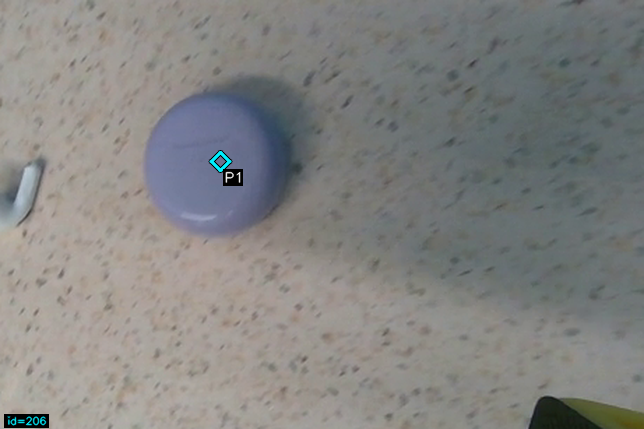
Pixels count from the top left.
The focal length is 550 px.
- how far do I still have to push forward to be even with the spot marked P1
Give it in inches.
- about 4 inches
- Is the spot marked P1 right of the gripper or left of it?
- left
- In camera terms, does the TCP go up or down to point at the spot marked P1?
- up
